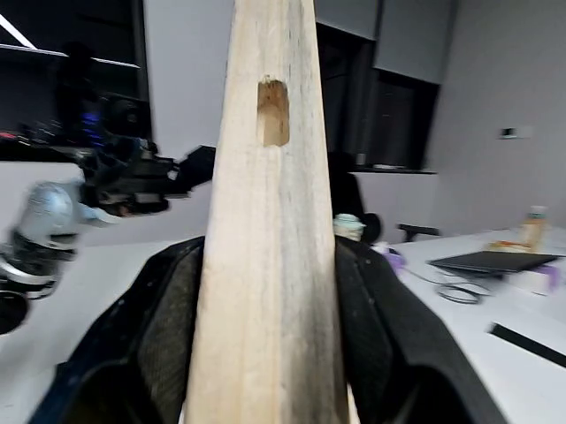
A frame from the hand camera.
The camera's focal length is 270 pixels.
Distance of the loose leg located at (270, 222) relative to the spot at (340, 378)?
approximately 46 millimeters
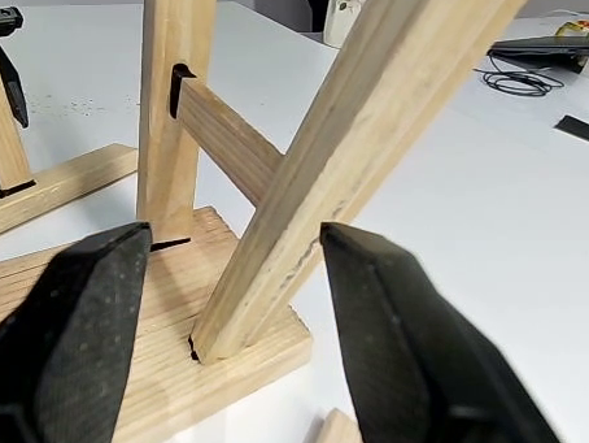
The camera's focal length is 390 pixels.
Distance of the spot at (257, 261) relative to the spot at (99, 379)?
approximately 80 millimeters
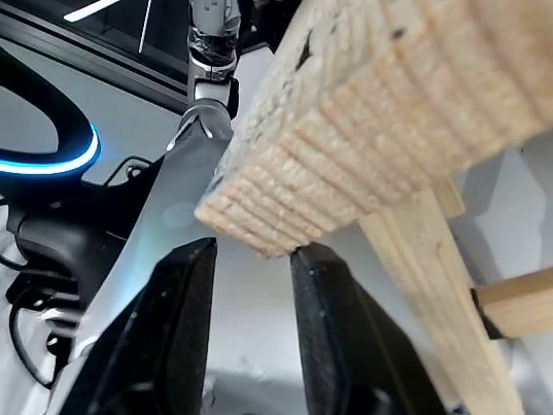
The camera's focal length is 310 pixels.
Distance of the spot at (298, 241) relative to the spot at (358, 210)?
approximately 21 millimeters
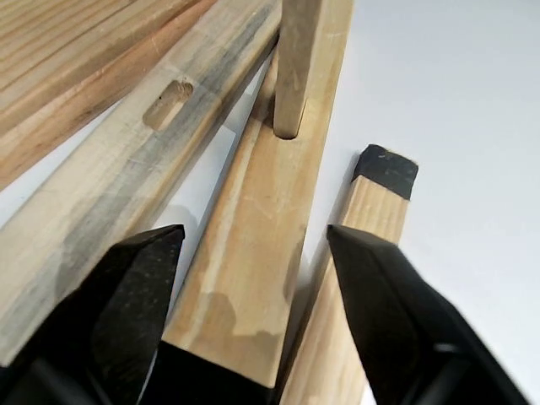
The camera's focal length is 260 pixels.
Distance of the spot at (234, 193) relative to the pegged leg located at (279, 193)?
approximately 20 millimeters
